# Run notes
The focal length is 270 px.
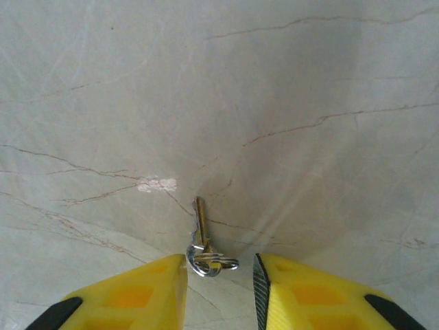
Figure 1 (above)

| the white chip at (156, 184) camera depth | 8.8 centimeters |
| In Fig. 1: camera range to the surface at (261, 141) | 7.4 centimeters |
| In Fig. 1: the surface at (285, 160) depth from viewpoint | 7.4 centimeters |
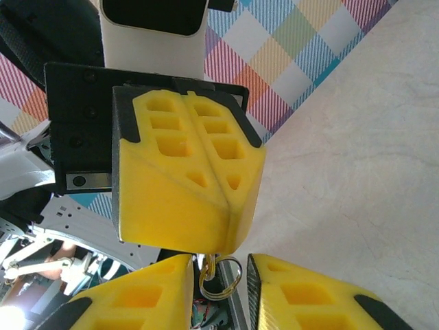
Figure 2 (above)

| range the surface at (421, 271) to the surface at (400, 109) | 26.4 centimeters |
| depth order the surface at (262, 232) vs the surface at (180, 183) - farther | the surface at (262, 232) |
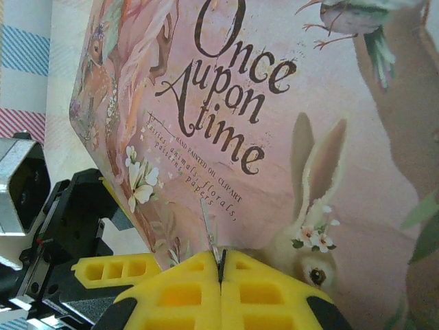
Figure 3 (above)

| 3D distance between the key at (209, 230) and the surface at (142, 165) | 5.8 centimeters |
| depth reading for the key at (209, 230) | 10.6 centimeters |
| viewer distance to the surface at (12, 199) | 13.7 centimeters |
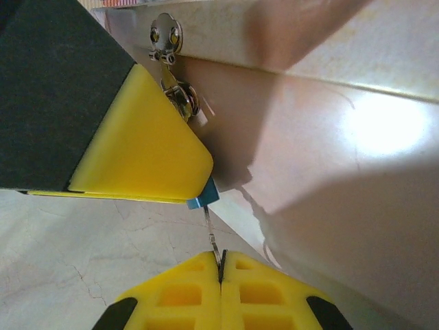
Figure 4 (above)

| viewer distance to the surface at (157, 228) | 25.3 centimeters |
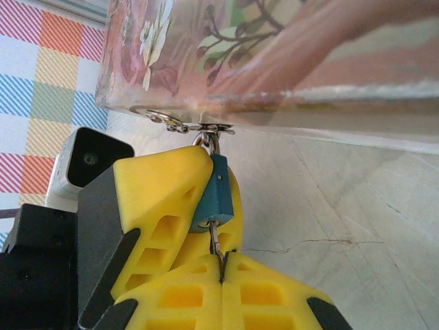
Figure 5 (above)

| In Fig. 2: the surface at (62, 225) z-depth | 40.8 centimeters |
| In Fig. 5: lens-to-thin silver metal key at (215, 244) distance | 9.8 centimeters |
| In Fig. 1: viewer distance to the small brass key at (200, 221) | 8.8 centimeters |
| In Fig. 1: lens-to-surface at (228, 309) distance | 10.4 centimeters |
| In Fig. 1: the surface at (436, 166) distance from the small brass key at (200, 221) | 6.6 centimeters |
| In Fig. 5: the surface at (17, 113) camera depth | 60.7 centimeters |
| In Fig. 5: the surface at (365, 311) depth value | 10.5 centimeters |
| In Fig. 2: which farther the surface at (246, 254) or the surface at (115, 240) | the surface at (246, 254) |
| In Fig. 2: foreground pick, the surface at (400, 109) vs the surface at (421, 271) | the surface at (421, 271) |
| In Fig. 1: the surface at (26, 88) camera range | 8.5 centimeters |
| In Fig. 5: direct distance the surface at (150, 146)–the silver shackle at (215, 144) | 25.7 centimeters |
